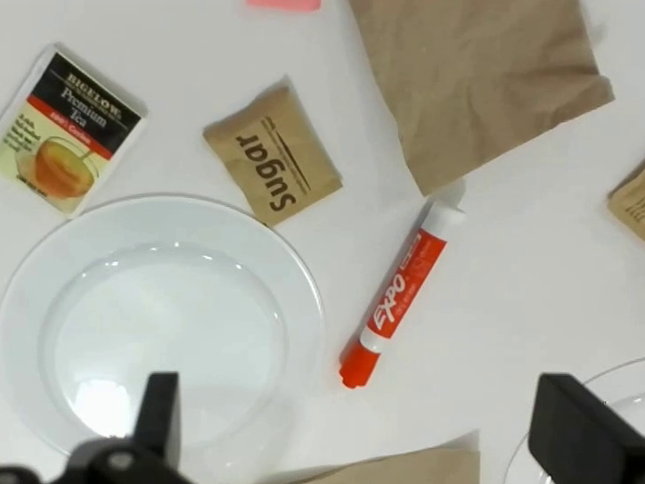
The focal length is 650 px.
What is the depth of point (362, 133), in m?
0.334
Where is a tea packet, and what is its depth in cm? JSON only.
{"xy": [63, 131], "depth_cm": 30.9}
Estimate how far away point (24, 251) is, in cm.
33.7
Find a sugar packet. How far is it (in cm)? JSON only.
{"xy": [272, 154], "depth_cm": 32.9}
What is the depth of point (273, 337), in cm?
38.2
